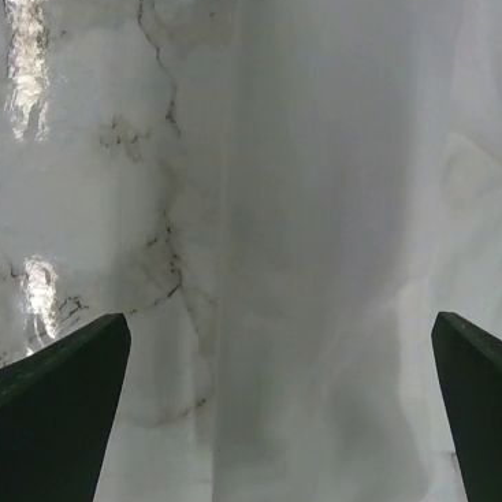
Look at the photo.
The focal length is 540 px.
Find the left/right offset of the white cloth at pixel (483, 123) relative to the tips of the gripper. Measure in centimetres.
7.4 centimetres to the right, more or less.
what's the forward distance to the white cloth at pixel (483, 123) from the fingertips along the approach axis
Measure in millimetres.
83 millimetres ahead.
